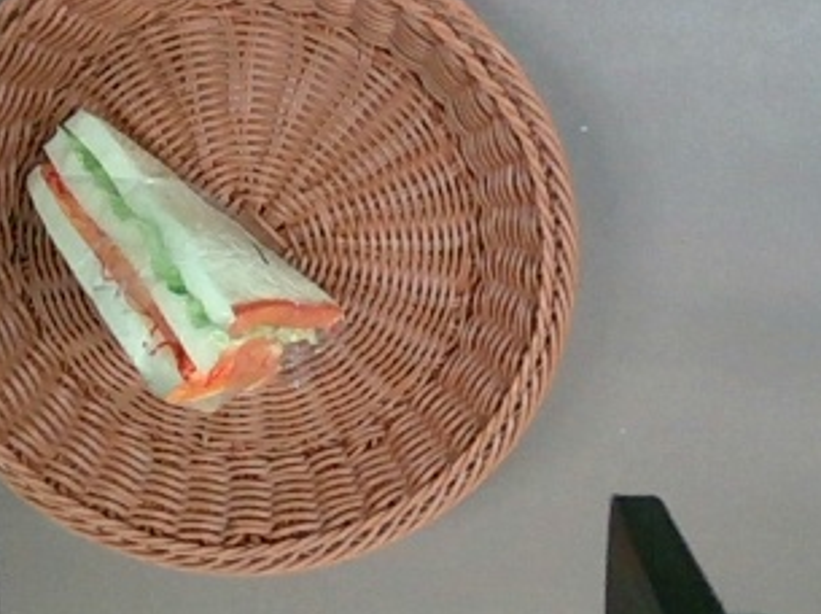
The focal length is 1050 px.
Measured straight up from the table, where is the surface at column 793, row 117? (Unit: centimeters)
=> It's 0.0 centimetres up.
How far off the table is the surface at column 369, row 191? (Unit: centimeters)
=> Its height is 1.7 centimetres.
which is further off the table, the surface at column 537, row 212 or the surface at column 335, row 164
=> It's the surface at column 537, row 212.
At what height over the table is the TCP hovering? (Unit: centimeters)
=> I'd estimate 33.9 centimetres.
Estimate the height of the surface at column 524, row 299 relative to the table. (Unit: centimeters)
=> It's 4.2 centimetres up.
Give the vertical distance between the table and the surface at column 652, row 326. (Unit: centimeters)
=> It's 0.0 centimetres up.
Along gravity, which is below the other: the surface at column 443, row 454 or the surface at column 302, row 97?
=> It's the surface at column 302, row 97.
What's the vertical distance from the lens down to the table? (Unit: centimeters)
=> It's 49.0 centimetres up.
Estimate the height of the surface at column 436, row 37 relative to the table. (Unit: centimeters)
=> Its height is 4.8 centimetres.
